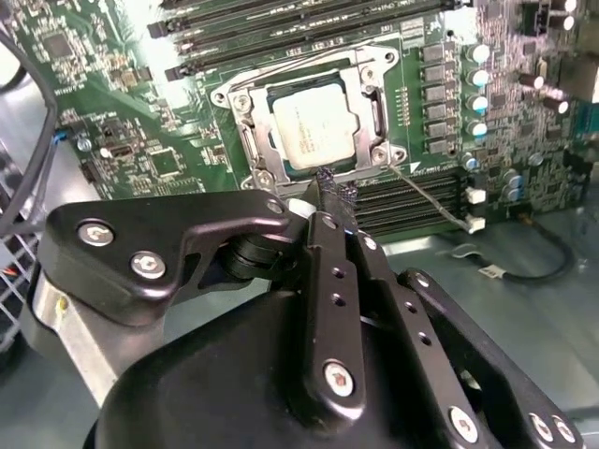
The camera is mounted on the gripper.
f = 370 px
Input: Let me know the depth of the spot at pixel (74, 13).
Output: I'd say 18.5 cm.
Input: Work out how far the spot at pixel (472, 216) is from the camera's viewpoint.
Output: 23.1 cm.
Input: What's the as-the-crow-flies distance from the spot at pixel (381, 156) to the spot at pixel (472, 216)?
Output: Estimated: 7.0 cm.
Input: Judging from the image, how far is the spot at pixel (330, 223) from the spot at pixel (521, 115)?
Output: I get 16.0 cm.
